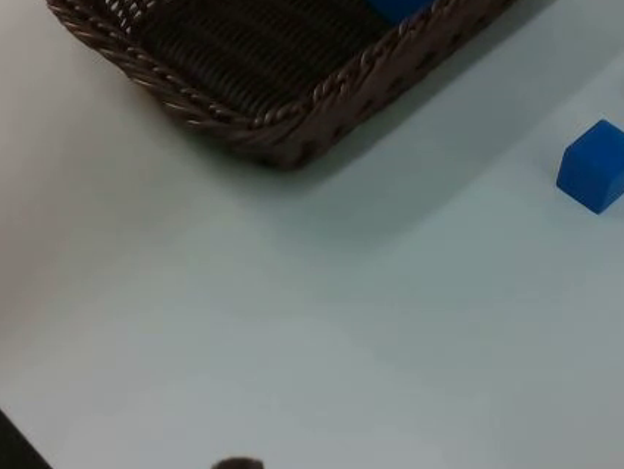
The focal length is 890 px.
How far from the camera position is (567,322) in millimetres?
418

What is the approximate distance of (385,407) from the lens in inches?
15.39

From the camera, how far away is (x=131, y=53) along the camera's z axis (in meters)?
0.451

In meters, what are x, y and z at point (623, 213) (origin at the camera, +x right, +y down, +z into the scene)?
(0.158, -0.010, 0.460)

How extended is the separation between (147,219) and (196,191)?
0.031 m

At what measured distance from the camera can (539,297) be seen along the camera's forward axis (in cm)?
42.8

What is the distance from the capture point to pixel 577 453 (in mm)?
373

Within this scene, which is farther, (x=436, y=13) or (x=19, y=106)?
(x=19, y=106)

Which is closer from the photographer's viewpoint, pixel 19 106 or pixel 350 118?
pixel 350 118

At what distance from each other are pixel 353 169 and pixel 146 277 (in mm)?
127

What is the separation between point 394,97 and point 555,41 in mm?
117

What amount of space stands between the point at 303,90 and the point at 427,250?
0.124 meters

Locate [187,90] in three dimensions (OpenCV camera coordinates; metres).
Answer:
(-0.060, -0.069, 0.432)

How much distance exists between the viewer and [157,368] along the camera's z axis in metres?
0.409

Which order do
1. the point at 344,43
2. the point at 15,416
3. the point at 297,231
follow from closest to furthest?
the point at 15,416 < the point at 297,231 < the point at 344,43

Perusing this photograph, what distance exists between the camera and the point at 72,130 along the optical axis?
518mm

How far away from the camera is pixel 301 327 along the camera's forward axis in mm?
422

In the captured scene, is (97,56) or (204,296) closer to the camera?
(204,296)

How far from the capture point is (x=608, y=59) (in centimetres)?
53.5

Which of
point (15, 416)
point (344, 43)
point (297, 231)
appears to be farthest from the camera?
point (344, 43)

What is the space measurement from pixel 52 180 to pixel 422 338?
0.223 meters

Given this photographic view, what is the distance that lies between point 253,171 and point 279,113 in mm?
80

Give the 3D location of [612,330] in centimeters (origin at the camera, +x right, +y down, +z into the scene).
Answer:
(13.8, 4.4, 41.4)
